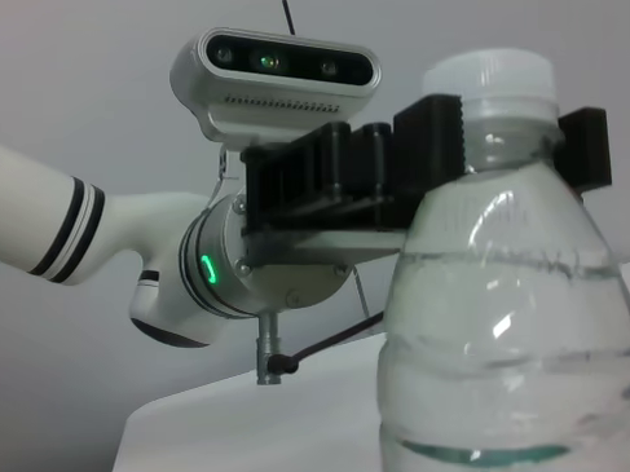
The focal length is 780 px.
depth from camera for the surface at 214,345 76.9 centimetres or so.
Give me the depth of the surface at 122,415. About 77.3 centimetres.
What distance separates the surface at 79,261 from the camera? Roughly 39.9 centimetres.
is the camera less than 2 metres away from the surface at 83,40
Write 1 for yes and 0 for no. 1
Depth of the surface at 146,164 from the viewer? The depth is 73.1 centimetres.
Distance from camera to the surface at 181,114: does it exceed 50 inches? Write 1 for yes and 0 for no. 0
